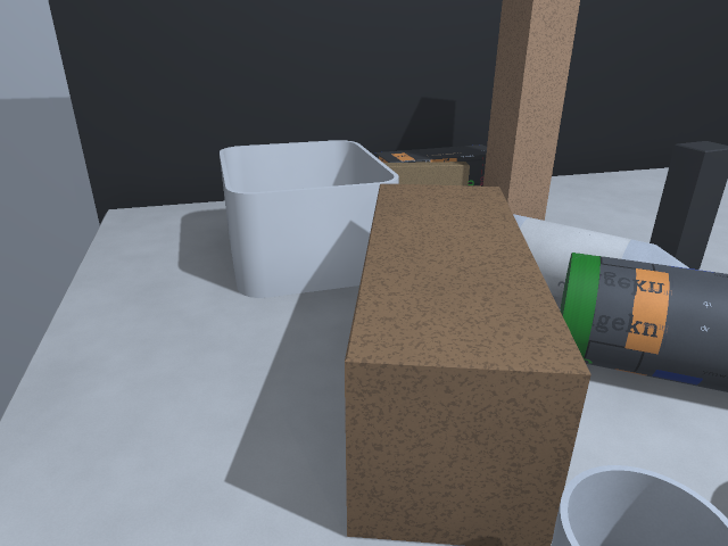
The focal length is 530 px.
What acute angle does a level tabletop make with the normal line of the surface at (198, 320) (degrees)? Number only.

90

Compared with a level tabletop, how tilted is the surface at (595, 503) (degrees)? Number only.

89

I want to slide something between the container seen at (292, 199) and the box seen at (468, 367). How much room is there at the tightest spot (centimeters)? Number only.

2.1

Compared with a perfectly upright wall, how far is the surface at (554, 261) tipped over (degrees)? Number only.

21

